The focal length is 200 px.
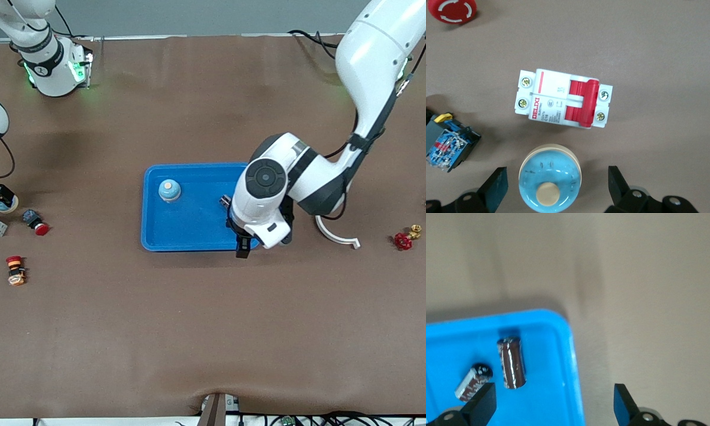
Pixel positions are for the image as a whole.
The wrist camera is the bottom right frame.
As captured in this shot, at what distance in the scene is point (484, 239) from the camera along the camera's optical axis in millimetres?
239

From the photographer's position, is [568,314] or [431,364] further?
[431,364]

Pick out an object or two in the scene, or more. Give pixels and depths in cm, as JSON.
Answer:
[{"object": "brown capacitor", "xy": [512, 362], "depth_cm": 24.3}, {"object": "shorter silver-sleeved capacitor", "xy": [473, 382], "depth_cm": 26.4}]

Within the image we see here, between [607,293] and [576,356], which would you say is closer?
[607,293]

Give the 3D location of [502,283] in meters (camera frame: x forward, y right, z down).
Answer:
(0.250, -0.082, -0.045)

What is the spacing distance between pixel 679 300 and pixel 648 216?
10.7 centimetres

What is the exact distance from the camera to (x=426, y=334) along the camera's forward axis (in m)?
0.232

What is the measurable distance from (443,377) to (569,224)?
268 millimetres

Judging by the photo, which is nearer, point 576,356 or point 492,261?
point 492,261

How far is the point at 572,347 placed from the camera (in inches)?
9.17

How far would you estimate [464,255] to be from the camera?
244 millimetres

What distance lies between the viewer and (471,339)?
266 mm

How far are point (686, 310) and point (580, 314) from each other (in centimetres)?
13.2

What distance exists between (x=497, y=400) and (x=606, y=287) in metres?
0.218

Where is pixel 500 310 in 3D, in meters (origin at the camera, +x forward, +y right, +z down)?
(0.258, -0.088, -0.012)

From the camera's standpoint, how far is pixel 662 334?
0.258 metres

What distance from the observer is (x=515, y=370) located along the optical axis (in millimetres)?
247

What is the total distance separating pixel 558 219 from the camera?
0.760 feet
